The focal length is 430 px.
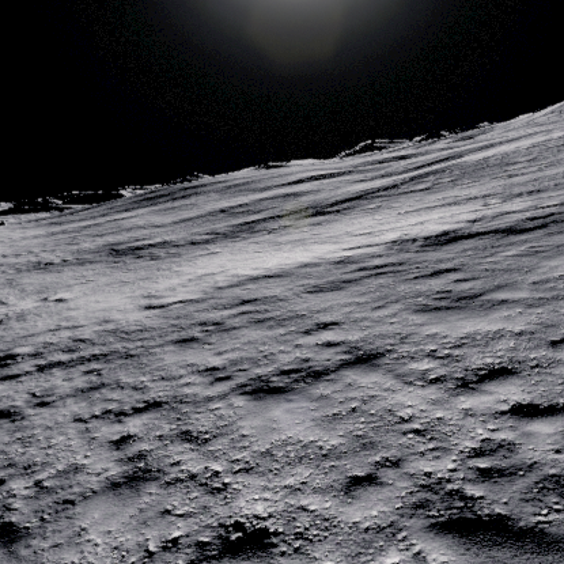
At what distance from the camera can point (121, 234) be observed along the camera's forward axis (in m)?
42.3

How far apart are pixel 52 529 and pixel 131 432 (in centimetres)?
195

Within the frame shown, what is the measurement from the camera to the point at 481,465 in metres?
4.50

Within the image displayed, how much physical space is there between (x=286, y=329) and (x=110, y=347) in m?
5.10

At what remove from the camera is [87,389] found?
937cm

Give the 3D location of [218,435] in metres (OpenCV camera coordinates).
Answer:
(-0.94, 2.29, 6.37)

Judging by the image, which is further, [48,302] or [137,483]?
[48,302]

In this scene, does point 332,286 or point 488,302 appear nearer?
point 488,302

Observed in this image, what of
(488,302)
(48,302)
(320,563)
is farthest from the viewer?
(48,302)

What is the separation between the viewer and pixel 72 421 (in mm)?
7986

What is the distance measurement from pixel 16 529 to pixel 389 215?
829 inches

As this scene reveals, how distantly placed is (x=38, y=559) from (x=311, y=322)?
6723 millimetres

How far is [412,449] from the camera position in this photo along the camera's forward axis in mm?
5021

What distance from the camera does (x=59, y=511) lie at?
5.52 meters

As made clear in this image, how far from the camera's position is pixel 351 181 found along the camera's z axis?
172ft

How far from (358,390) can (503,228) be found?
10.6 meters

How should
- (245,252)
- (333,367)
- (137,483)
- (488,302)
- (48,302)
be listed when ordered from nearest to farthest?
(137,483)
(333,367)
(488,302)
(48,302)
(245,252)

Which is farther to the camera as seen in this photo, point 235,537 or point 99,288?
point 99,288

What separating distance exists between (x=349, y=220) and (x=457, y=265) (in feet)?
43.6

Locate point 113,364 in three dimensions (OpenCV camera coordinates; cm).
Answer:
(-402, 201, 1048)

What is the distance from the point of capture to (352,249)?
17.6 metres

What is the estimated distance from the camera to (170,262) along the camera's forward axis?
24.6 m

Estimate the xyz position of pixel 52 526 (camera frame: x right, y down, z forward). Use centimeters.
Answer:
(-280, 300, 527)
